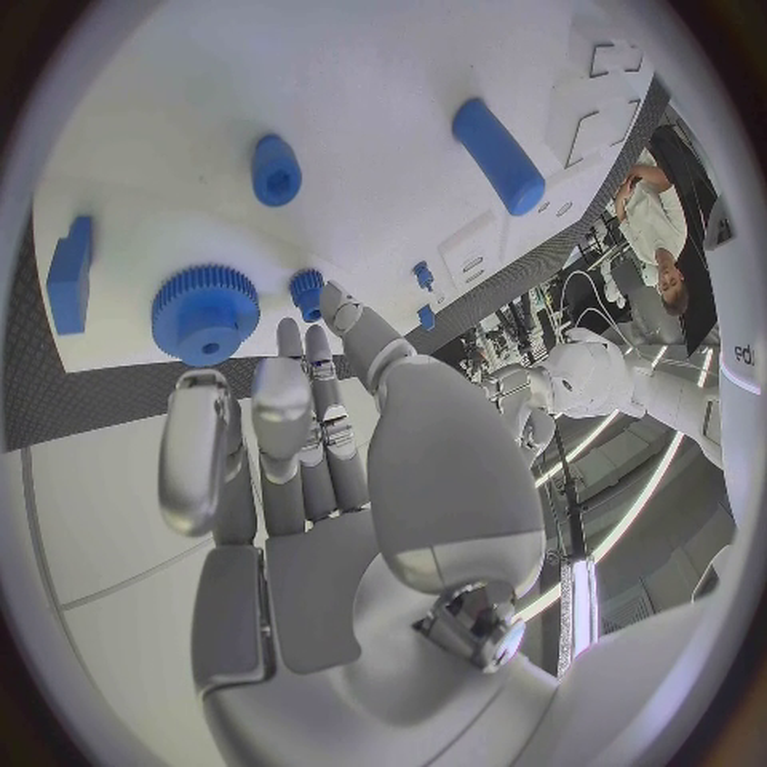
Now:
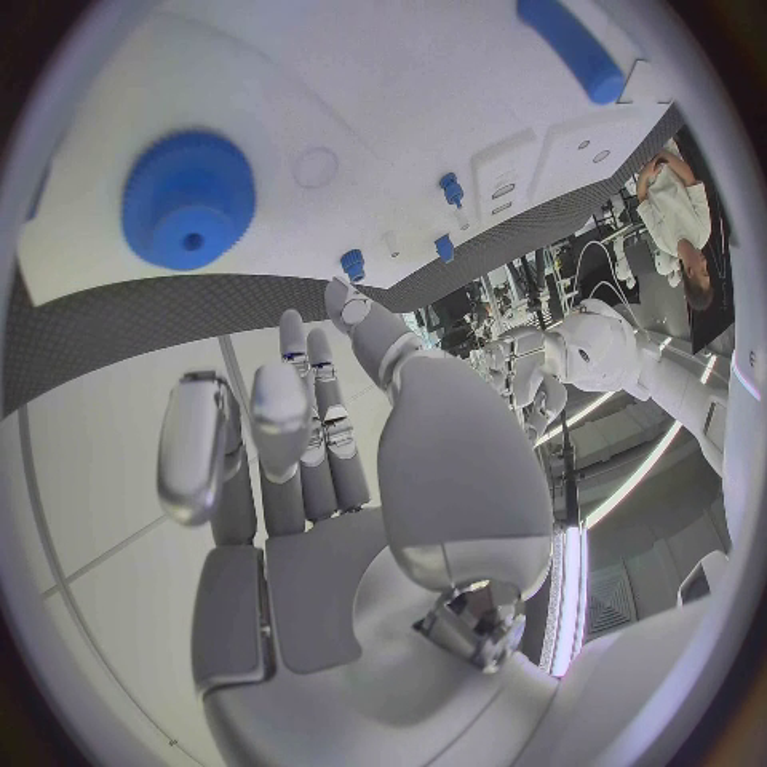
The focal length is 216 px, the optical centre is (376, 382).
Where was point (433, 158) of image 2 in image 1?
[405, 254]
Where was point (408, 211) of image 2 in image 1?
[388, 296]
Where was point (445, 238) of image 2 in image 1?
[426, 308]
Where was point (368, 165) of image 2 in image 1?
[348, 273]
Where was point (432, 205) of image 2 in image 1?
[408, 288]
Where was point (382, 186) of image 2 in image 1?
[362, 284]
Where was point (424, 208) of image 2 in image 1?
[402, 291]
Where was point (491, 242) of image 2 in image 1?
[472, 301]
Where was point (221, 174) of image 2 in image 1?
[235, 302]
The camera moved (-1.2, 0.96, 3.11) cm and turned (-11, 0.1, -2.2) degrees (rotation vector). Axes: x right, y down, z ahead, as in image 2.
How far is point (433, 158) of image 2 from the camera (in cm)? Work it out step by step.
In image 1: (405, 254)
Lens distortion: too large to triangulate
Depth ≈ 11.0 cm
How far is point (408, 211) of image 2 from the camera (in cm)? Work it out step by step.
In image 1: (388, 296)
Lens distortion: too large to triangulate
Depth ≈ 16.0 cm
